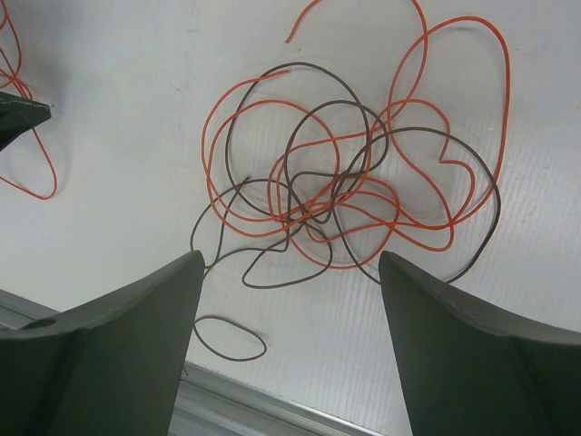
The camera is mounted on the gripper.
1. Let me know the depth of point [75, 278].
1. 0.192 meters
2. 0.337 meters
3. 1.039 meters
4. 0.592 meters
2. 0.337 meters
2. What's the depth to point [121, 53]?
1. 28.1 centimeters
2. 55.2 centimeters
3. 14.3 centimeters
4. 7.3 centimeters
1. 28.1 centimeters
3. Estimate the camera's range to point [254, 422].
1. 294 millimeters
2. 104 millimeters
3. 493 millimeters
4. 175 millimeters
1. 294 millimeters
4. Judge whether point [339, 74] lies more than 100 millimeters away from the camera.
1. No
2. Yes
2. Yes
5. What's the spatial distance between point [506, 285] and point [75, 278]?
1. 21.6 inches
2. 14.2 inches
2. 14.2 inches
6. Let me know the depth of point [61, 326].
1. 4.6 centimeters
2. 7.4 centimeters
2. 7.4 centimeters
